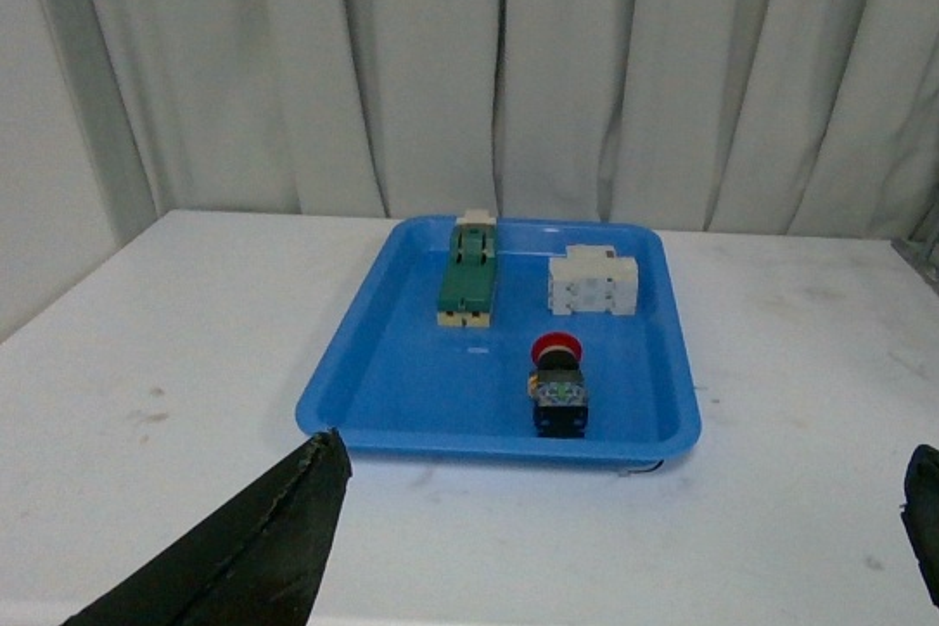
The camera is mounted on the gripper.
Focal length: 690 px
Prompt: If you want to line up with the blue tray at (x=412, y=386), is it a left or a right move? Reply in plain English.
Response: That's left.

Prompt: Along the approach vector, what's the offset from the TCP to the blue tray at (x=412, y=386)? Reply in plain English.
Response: 33.5cm or so.

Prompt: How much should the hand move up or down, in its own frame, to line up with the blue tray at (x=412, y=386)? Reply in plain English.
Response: You'd move 24.8cm down.

